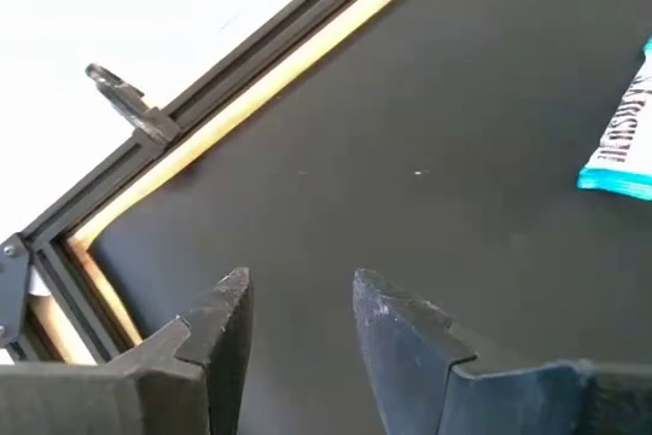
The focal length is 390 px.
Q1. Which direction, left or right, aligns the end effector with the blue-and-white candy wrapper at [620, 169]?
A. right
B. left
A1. A

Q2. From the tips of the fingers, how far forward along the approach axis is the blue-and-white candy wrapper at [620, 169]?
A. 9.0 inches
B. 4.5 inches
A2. B

